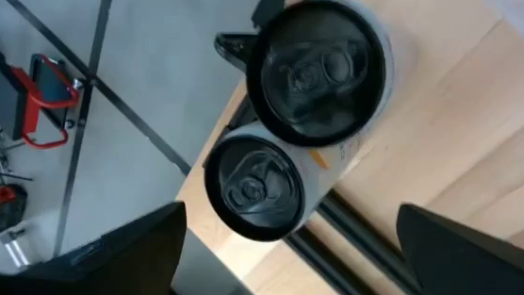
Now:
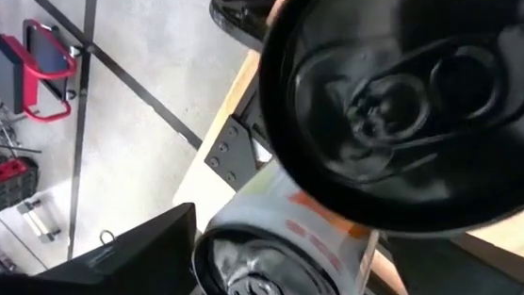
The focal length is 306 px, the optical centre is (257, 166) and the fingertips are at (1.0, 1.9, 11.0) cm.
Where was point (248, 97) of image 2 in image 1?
[240, 111]
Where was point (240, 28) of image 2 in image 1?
[237, 57]
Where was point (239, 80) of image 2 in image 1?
[230, 106]
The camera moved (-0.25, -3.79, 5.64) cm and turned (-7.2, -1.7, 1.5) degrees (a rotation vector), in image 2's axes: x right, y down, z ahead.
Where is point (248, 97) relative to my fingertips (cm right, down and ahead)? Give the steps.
Match in image 1: (240, 111)
Lens distortion: small
Corrected for the turn = (240, 111) rotated by (7.2, 1.7, -1.5) degrees = (247, 71)
Disparity in y = 71 - 97 = -26 px
Pixels from centre = 71 - 166 = -95 px
Depth = (focal length * move down - pixels from centre * move ahead) / disparity = (306 * (-3.79) - (-95) * 5.64) / (-26) = (-1159.74 - (-535.8)) / (-26) = -623.94 / (-26) = 24.0 cm
Right of the camera = (x - centre x) * depth / focal length = (248 - 257) * 24.0 / 306 = -0.7 cm
Down from the camera = (y - centre y) * depth / focal length = (97 - 166) * 24.0 / 306 = -5.4 cm
Offset = (right, down, depth) - fingertips = (-0.7, -5.4, 24.0) - (1.0, 1.9, 11.0) = (-1.7, -7.3, 13.0) cm
If I closed now, would that point be between the fingertips? no
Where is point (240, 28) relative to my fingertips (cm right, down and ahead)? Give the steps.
Match in image 1: (237, 57)
Lens distortion: small
Corrected for the turn = (237, 57) rotated by (7.2, 1.7, -1.5) degrees = (242, 12)
Disparity in y = 12 - 28 = -16 px
Pixels from centre = 12 - 166 = -154 px
Depth = (focal length * move down - pixels from centre * move ahead) / disparity = (306 * (-3.79) - (-154) * 5.64) / (-16) = (-1159.74 - (-868.56)) / (-16) = -291.18 / (-16) = 18.2 cm
Right of the camera = (x - centre x) * depth / focal length = (240 - 257) * 18.2 / 306 = -1.0 cm
Down from the camera = (y - centre y) * depth / focal length = (28 - 166) * 18.2 / 306 = -8.2 cm
Offset = (right, down, depth) - fingertips = (-1.0, -8.2, 18.2) - (1.0, 1.9, 11.0) = (-2.0, -10.1, 7.2) cm
If I closed now, would that point be between the fingertips? no
